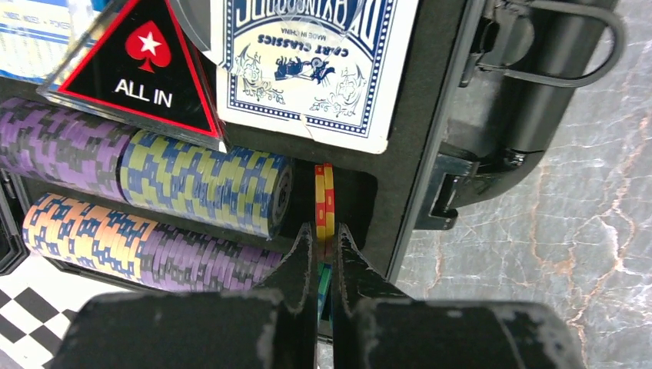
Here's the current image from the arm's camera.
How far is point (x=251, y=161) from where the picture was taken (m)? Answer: 0.134 meters.
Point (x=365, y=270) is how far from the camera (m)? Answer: 0.089 meters.
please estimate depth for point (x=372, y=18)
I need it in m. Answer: 0.103 meters.
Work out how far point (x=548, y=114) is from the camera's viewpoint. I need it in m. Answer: 0.140 meters.
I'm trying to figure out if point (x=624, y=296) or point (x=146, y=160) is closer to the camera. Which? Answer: Point (x=146, y=160).
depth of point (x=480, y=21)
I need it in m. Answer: 0.105 meters.
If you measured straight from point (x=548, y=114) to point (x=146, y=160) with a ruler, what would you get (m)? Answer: 0.170 meters.
